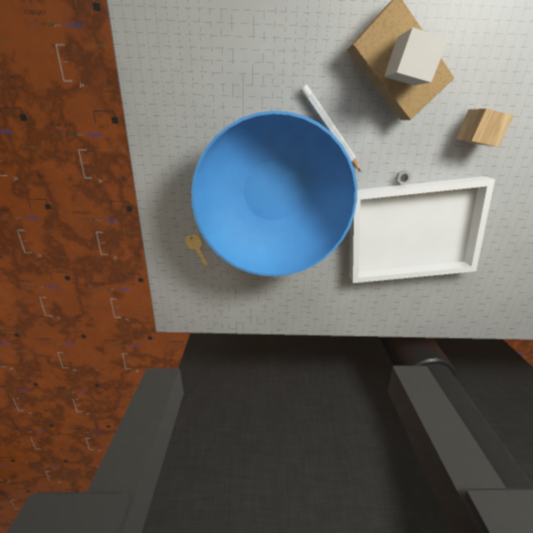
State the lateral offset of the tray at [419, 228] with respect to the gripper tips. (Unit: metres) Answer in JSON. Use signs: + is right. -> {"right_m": 0.212}
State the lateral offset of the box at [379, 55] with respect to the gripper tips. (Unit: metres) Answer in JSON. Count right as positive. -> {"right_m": 0.114}
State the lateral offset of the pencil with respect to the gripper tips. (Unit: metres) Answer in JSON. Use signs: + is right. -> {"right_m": 0.067}
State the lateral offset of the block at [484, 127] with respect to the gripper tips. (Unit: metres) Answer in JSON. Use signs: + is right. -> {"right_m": 0.245}
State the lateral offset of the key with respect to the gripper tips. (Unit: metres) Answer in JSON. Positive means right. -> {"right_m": -0.109}
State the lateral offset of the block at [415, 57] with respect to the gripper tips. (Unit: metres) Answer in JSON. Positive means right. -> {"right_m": 0.139}
